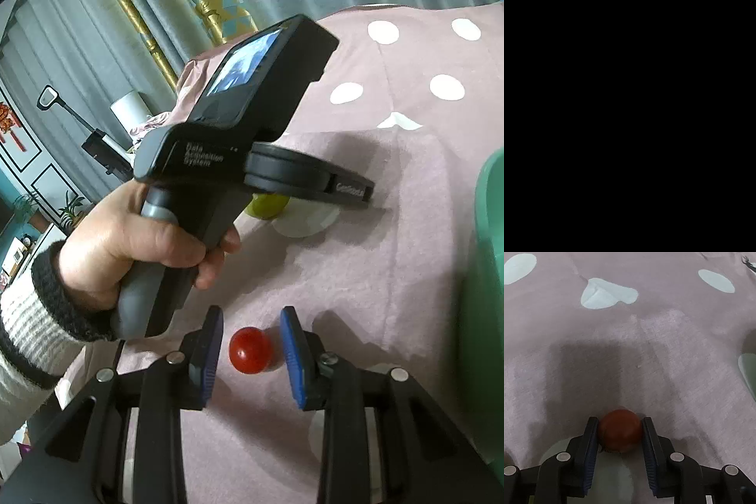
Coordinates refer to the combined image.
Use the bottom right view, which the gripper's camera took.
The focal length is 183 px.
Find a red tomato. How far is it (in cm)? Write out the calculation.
Location: (621, 434)
Edge pixels: (598, 431), (642, 431)
Size in pixels = 642 - 598 = 44 px
True size: about 2.7 cm
Depth = focal length * true size / size in pixels = 183 * 2.7 / 44 = 11.2 cm
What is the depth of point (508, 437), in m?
0.110
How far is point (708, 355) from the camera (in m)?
0.128
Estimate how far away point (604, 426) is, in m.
0.107
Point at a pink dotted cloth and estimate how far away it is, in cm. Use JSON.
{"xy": [593, 261], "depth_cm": 23.8}
